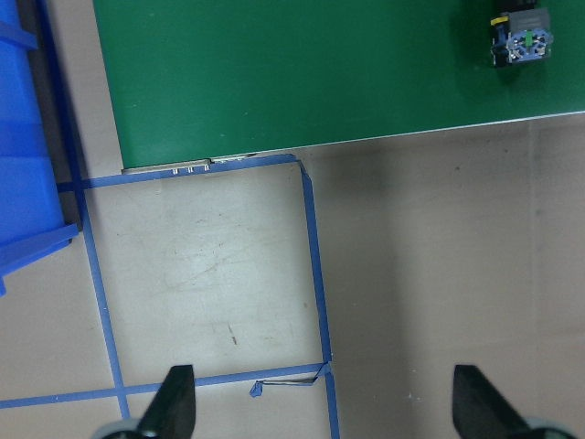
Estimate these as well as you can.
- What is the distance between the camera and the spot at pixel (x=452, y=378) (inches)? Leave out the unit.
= 19.3
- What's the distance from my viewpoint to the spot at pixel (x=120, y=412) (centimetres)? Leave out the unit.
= 49.1
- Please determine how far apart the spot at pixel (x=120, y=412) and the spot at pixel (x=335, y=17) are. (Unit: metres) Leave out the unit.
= 0.478
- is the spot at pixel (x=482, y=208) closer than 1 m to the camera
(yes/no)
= yes
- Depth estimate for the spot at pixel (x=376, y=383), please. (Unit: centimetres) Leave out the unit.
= 49.1
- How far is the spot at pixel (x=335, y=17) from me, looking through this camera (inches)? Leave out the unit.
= 14.2
